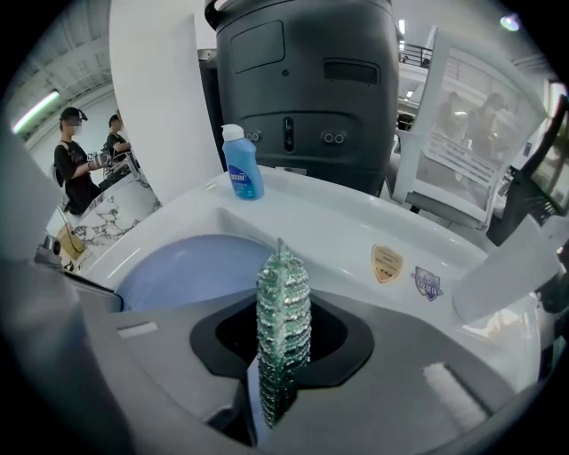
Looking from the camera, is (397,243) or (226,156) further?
(226,156)

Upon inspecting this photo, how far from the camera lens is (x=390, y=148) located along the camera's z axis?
28.4cm

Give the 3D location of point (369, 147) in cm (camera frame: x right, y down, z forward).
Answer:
(20.9, -18.8, 27.9)

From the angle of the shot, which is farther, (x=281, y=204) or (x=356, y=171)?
(x=356, y=171)

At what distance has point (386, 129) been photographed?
244 millimetres

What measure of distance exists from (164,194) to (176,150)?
13.0 centimetres

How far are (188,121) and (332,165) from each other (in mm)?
427

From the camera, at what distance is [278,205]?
19.7 cm

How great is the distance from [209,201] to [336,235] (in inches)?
8.33

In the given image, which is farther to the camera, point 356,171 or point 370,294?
point 356,171

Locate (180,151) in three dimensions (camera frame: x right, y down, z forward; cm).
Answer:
(-30.3, -20.5, 29.9)

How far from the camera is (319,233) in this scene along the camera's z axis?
15.7 centimetres

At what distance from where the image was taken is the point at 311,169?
0.358m

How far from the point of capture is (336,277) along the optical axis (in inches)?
4.96

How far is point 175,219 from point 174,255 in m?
0.066

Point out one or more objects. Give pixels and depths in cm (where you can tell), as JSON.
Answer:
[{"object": "sink", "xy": [339, 232], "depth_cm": 15.5}, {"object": "dark grey machine", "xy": [303, 80]}, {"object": "scrubber", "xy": [282, 301]}, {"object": "soap bottle", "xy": [243, 164], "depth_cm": 17.4}]

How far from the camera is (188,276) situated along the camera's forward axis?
146mm

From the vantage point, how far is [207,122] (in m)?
0.321
